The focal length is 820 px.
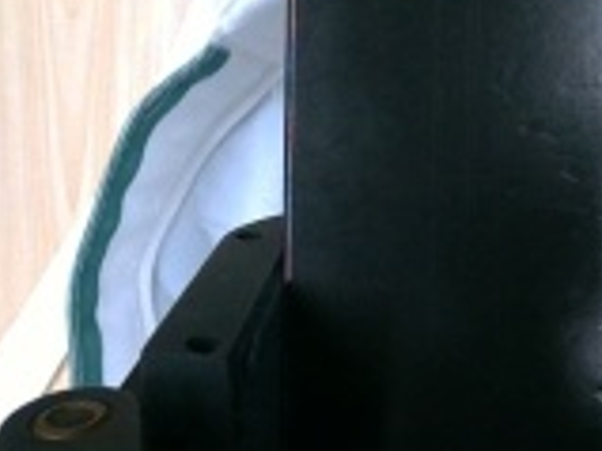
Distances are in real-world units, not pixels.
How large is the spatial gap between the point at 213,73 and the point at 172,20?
11.2 centimetres

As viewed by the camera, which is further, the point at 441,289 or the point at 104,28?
the point at 104,28

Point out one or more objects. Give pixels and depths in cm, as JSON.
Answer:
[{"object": "dark flat box", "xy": [543, 278], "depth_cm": 8.3}]

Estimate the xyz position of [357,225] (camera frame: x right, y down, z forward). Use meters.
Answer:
(0.006, 0.000, 0.089)

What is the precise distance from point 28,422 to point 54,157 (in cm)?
27.7

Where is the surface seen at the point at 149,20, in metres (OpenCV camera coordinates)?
(-0.054, -0.075, 0.325)

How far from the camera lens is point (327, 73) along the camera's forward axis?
0.090 m

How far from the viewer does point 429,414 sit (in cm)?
8.6

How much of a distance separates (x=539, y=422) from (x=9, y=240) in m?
0.302

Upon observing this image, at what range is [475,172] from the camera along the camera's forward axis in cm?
8.5

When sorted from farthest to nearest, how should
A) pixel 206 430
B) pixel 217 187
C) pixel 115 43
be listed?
pixel 115 43
pixel 217 187
pixel 206 430

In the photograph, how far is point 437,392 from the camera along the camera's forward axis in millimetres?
86

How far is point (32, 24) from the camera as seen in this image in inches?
13.59

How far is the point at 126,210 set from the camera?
234 mm

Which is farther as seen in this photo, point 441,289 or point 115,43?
point 115,43

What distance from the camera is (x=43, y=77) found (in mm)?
344

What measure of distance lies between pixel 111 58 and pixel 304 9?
254 millimetres

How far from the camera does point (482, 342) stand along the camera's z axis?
85mm
